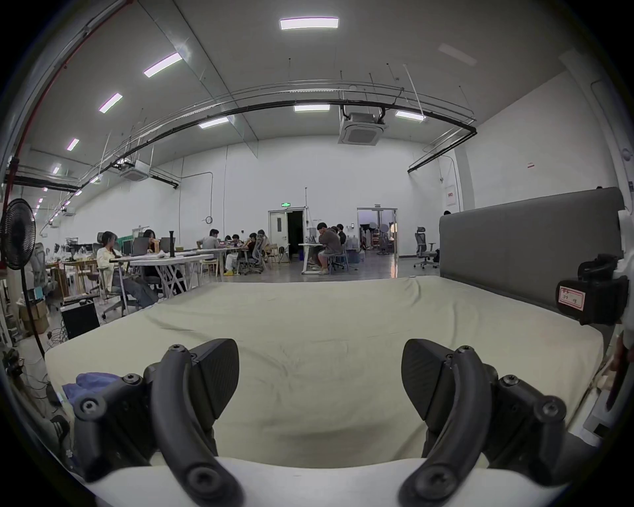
**Camera-to-spot at (343, 397) range in m? Answer in JSON.**
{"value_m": 0.31}

**Find the distance between the spot at (333, 219) and the camera. (in m) Answer in JSON.**
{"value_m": 7.18}

**How far is the spot at (250, 282) from where the picture was taken in m? Answer in JSON.**
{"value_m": 3.87}

**Estimate how far the spot at (343, 397) lies from the spot at (227, 214) in the physical scene. (in m) Answer in JSON.**
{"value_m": 7.94}

